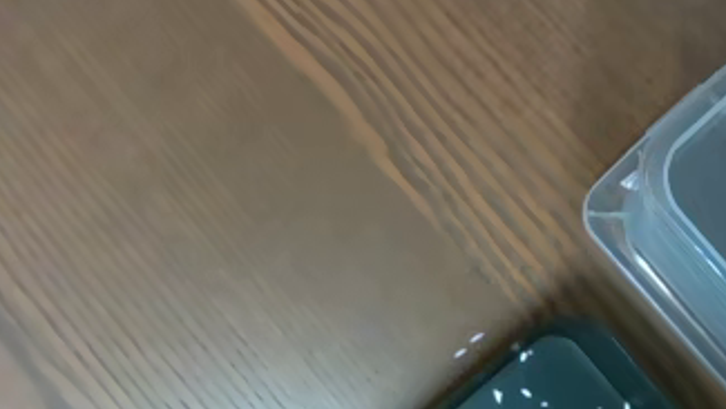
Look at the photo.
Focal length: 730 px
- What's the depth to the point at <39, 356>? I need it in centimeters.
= 36.8
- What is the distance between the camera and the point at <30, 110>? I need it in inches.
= 15.4
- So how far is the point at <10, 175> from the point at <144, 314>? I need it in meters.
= 0.099
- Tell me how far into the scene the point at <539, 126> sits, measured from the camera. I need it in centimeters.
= 35.4
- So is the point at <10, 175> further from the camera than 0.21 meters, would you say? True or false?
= true
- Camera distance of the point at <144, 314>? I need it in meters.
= 0.365
